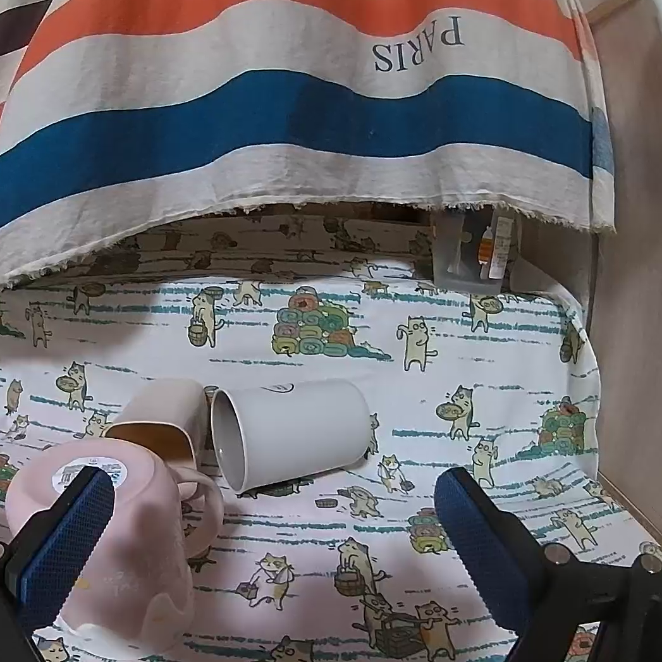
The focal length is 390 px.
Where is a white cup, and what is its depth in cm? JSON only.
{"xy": [273, 434], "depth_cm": 26.7}
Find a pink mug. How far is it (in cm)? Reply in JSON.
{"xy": [129, 605], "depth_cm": 12.8}
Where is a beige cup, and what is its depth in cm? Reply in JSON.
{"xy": [164, 420], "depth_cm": 26.5}
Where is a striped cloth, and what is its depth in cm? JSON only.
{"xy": [38, 97], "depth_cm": 21.9}
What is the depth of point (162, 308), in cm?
35.8
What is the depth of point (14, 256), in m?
0.26
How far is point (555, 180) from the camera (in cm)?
24.6
